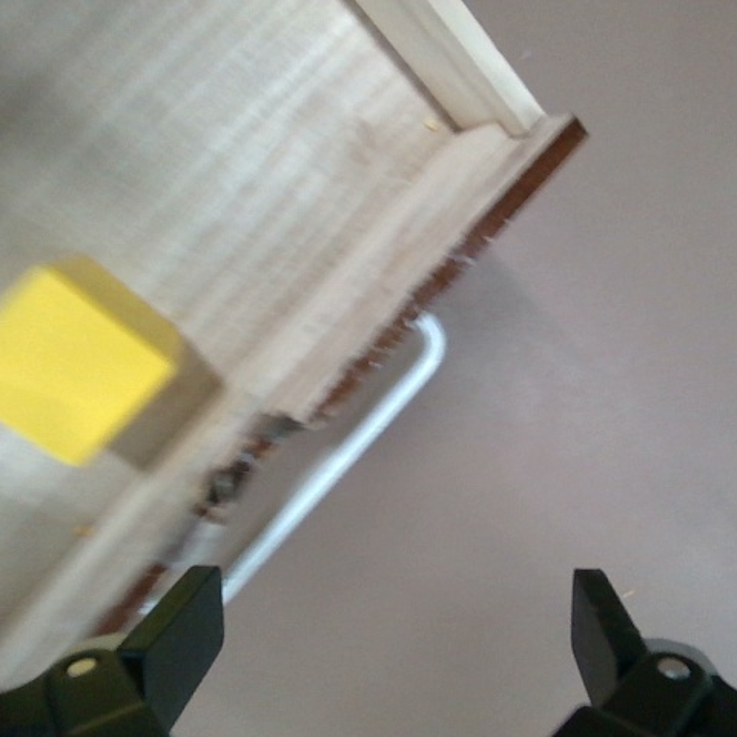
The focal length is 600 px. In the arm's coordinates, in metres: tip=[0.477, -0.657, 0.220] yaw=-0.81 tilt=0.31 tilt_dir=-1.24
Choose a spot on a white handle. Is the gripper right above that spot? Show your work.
White handle: at (352, 438)
Going straight down, the gripper lands at: (317, 399)
Error right in the image ≈ 0.003 m
Error up in the image ≈ 0.015 m, after correcting for the viewing angle (in raw pixels, the point is below the landing spot)
Image right, in the arm's axes = (cos(yaw), sin(yaw)) = (cos(-0.81), sin(-0.81)) = (0.689, -0.724)
Image up, in the arm's axes = (-sin(yaw), cos(yaw)) = (0.724, 0.689)
Move = error right · image right + error up · image up = 0.003 · (0.689, -0.724) + 0.015 · (0.724, 0.689) = (0.013, 0.008) m
New position = tip + move = (0.477, -0.657) + (0.013, 0.008) = (0.490, -0.649) m
Distance to move = √(0.013² + 0.008²) = 0.015 m
Lined up (within 0.02 m)? 0.015 < 0.02, so yes
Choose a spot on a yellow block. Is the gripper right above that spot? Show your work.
Yellow block: at (54, 376)
Going straight down, the gripper lands at: (317, 399)
Error right in the image ≈ -0.094 m
Error up in the image ≈ 0.058 m
Image right, in the arm's axes = (cos(yaw), sin(yaw)) = (cos(-0.81), sin(-0.81)) = (0.689, -0.724)
Image up, in the arm's axes = (-sin(yaw), cos(yaw)) = (0.724, 0.689)
Move = error right · image right + error up · image up = -0.094 · (0.689, -0.724) + 0.058 · (0.724, 0.689) = (-0.023, 0.108) m
New position = tip + move = (0.477, -0.657) + (-0.023, 0.108) = (0.454, -0.549) m
Distance to move = √((-0.023)² + 0.108²) = 0.110 m
Lined up (within 0.02 m)? 0.110 ≥ 0.02, so no
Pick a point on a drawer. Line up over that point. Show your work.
Drawer: at (246, 154)
Going straight down, the gripper lands at: (317, 399)
Error right in the image ≈ -0.031 m
Error up in the image ≈ 0.132 m
Image right, in the arm's axes = (cos(yaw), sin(yaw)) = (cos(-0.81), sin(-0.81)) = (0.689, -0.724)
Image up, in the arm's axes = (-sin(yaw), cos(yaw)) = (0.724, 0.689)
Move = error right · image right + error up · image up = -0.031 · (0.689, -0.724) + 0.132 · (0.724, 0.689) = (0.074, 0.113) m
New position = tip + move = (0.477, -0.657) + (0.074, 0.113) = (0.551, -0.544) m
Distance to move = √(0.074² + 0.113²) = 0.135 m
Lined up already (within 0.02 m)? 0.135 ≥ 0.02, so no
